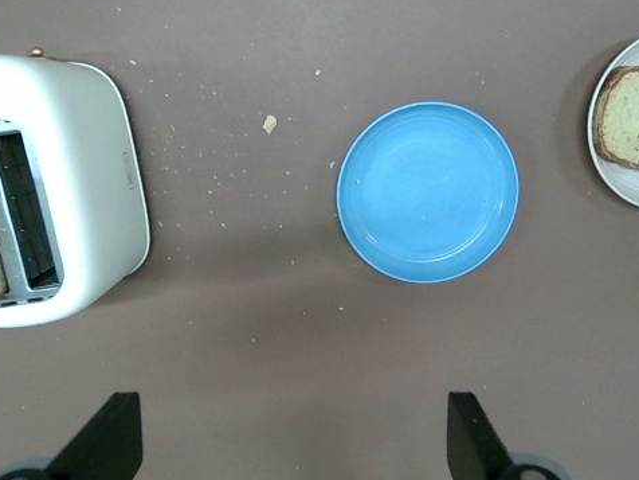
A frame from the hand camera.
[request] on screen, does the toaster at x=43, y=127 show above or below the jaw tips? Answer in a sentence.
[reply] The toaster at x=43, y=127 appears above the jaw tips in the photo.
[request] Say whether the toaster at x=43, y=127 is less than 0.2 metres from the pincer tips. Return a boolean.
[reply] false
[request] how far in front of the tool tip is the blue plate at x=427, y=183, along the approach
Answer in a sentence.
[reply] Projected onto the approach axis, the distance from the fingertips to the blue plate comes to 0.420 metres.
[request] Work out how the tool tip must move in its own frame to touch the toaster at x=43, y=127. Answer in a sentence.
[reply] Using the gripper's own axes, the move from the fingertips to the toaster at x=43, y=127 is 0.213 metres to the left, 0.102 metres up and 0.249 metres forward.
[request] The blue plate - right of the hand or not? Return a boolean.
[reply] true
